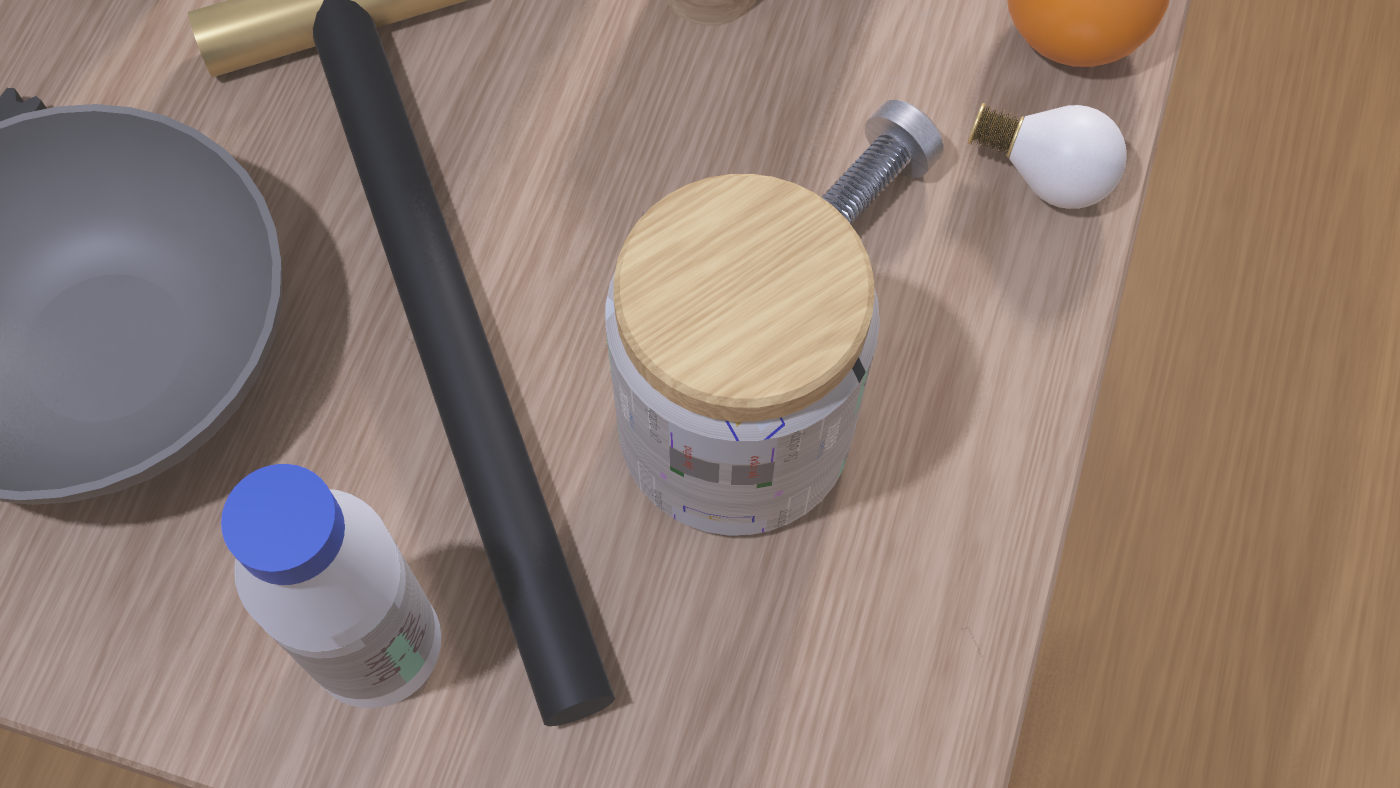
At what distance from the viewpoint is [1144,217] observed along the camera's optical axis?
63.93 inches

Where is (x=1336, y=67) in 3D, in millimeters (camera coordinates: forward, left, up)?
(1696, -688, 353)

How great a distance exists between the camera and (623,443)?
0.544 meters

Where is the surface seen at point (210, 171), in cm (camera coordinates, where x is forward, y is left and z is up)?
(57.3, 17.9, 8.1)

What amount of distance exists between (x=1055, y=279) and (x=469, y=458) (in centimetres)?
23.2

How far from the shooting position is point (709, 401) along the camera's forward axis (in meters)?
0.452

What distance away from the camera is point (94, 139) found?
57.8cm

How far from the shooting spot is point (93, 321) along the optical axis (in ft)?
1.920

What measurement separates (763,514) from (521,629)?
90mm

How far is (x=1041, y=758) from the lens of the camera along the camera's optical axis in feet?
4.621

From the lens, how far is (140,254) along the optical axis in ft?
1.952

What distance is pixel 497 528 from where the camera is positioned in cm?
53.3

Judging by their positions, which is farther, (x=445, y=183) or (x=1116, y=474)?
(x=1116, y=474)

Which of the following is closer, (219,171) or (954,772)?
(954,772)

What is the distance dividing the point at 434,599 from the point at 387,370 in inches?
3.56

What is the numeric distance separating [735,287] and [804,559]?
13.0 cm

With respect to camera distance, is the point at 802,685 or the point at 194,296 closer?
the point at 802,685

